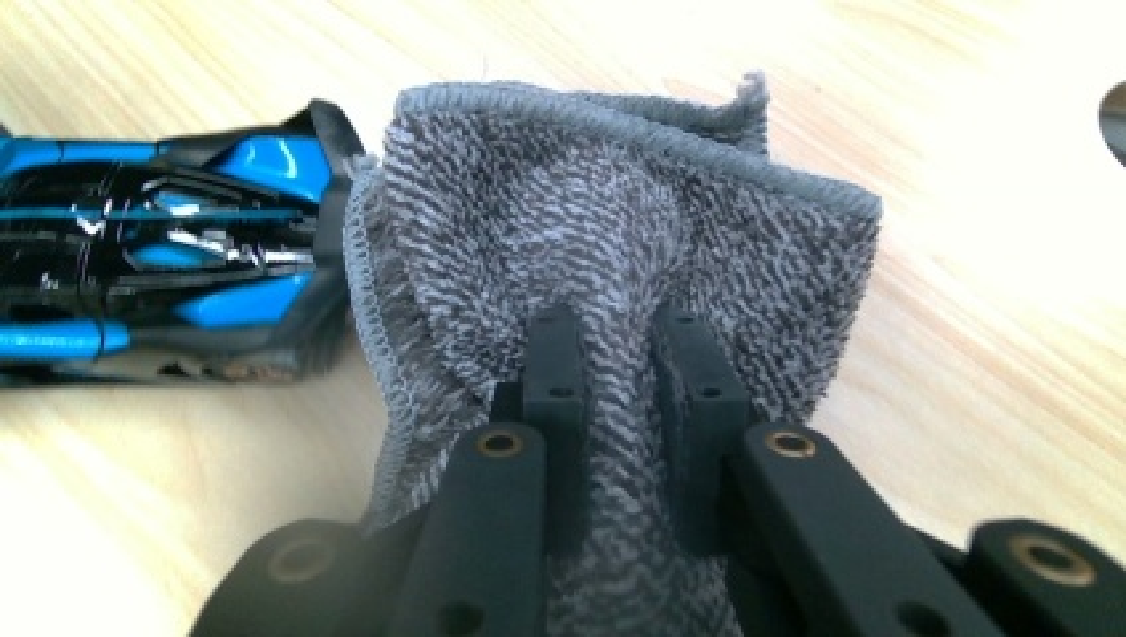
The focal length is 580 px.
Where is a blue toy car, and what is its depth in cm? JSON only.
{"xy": [173, 261], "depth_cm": 13.7}
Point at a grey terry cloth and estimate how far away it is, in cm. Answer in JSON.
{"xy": [606, 205], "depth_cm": 9.4}
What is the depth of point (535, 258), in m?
0.094
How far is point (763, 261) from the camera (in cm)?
9.3
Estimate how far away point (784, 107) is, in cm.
18.8
